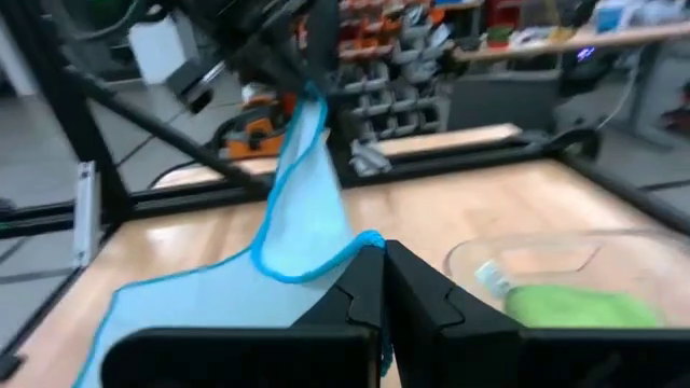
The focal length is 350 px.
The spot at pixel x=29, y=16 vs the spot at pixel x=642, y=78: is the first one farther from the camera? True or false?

false

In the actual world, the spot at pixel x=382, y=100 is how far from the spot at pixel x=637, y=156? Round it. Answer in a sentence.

In the real scene, the spot at pixel x=382, y=100 and the spot at pixel x=637, y=156 are separated by 6 feet, point to point.

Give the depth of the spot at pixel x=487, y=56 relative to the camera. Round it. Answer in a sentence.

The distance between the lens and the spot at pixel x=487, y=56 is 7 feet.

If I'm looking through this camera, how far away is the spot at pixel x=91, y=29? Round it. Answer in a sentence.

Seen from the camera, the spot at pixel x=91, y=29 lies at a depth of 1 foot.

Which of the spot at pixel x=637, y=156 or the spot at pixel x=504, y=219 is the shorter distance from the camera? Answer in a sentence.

In the comparison between the spot at pixel x=637, y=156 and the spot at pixel x=504, y=219, the closer to the camera is the spot at pixel x=504, y=219.

